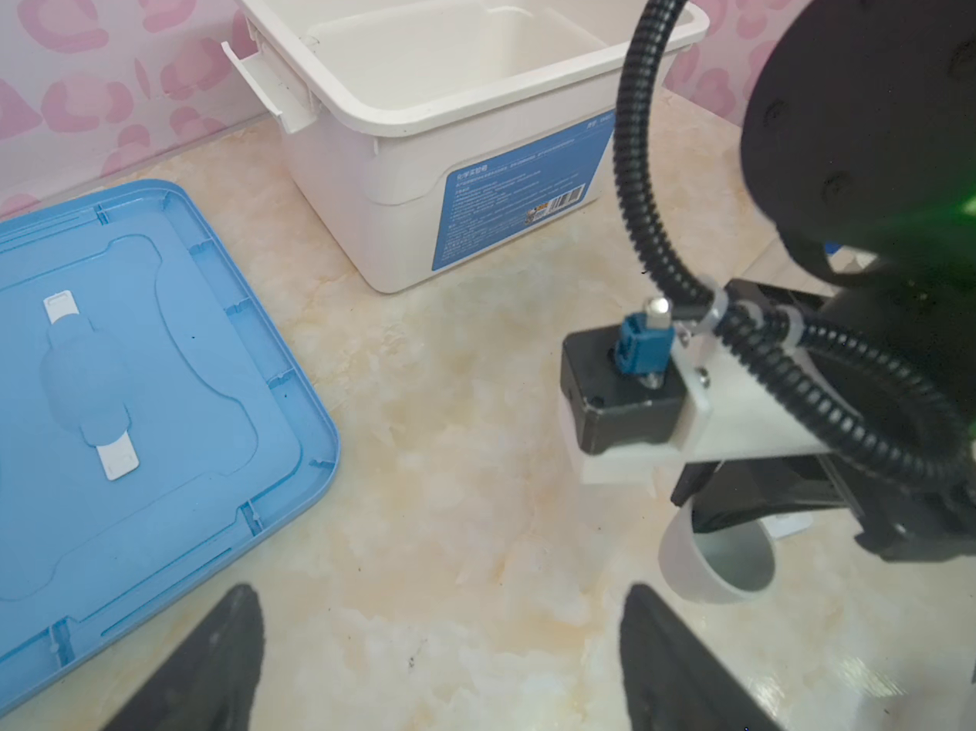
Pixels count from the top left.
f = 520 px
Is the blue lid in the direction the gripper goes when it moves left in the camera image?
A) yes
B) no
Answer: A)
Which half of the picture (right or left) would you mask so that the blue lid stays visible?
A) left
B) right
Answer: B)
